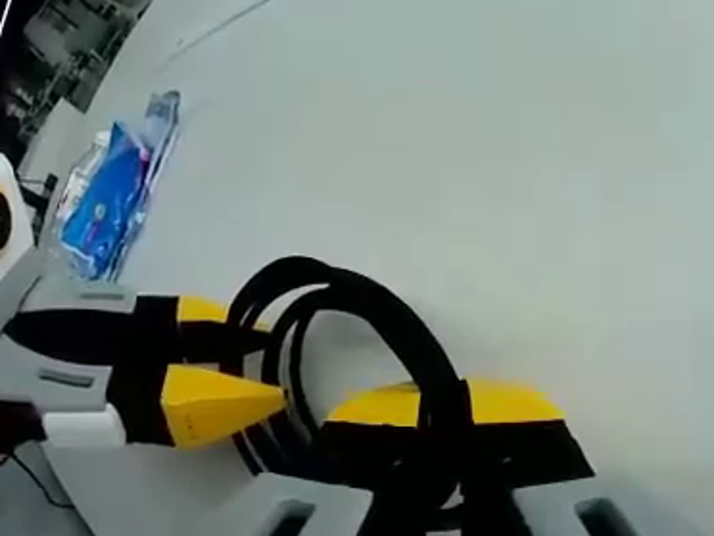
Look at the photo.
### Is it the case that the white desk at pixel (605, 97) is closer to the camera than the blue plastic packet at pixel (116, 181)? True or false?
True.

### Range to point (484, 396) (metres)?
Point (484, 396) has a depth from the camera of 0.097m.

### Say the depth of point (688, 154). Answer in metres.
Point (688, 154) lies at roughly 0.109m from the camera.

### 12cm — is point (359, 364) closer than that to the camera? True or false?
False.

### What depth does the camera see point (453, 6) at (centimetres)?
Relative to the camera, point (453, 6) sits at a depth of 19.7cm.

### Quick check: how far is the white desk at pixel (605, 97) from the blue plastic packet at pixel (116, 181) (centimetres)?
The distance separating the white desk at pixel (605, 97) and the blue plastic packet at pixel (116, 181) is roughly 40.1cm.

